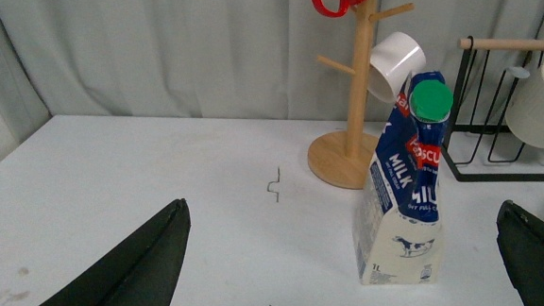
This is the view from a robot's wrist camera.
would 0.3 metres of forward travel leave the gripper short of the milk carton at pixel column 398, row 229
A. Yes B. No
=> B
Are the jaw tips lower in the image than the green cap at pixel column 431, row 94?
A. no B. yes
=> B
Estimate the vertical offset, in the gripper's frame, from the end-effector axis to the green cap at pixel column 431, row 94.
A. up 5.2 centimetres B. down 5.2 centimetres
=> B
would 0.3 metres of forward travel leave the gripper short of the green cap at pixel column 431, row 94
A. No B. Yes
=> A
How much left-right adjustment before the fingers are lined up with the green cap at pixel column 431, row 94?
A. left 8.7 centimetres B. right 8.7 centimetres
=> B
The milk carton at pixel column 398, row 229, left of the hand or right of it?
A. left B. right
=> B
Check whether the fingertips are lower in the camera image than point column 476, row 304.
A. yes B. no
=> B
